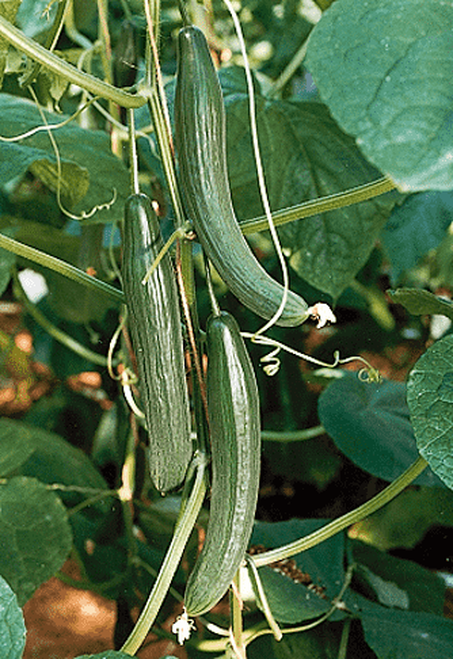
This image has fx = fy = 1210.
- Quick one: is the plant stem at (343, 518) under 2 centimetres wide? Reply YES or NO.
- YES
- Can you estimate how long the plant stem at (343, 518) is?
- Roughly 13.3 centimetres
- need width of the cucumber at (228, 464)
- Roughly 2.7 centimetres
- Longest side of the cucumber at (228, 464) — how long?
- Roughly 17.0 centimetres
